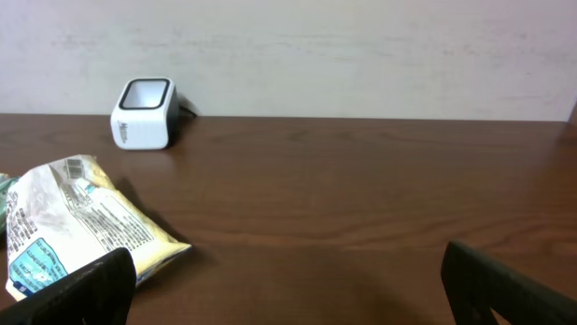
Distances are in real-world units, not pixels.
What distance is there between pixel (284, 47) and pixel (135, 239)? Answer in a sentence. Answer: A string stretched from pixel (284, 47) to pixel (135, 239) would measure 42.1 cm.
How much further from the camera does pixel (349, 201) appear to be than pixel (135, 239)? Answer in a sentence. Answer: Along the viewing axis, pixel (349, 201) lies beyond pixel (135, 239) by 14.0 cm.
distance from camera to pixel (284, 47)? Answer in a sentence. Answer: The camera is separated from pixel (284, 47) by 54.7 cm.
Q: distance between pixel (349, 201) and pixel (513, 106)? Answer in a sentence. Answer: As the crow flies, pixel (349, 201) to pixel (513, 106) is 44.9 cm.
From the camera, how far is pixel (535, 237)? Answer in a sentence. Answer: Relative to the camera, pixel (535, 237) sits at a depth of 34.0 cm.
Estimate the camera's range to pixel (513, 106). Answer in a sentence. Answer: As far as I can tell, pixel (513, 106) is 59.9 cm from the camera.
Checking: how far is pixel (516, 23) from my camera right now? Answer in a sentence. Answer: The distance between the lens and pixel (516, 23) is 52.4 cm.
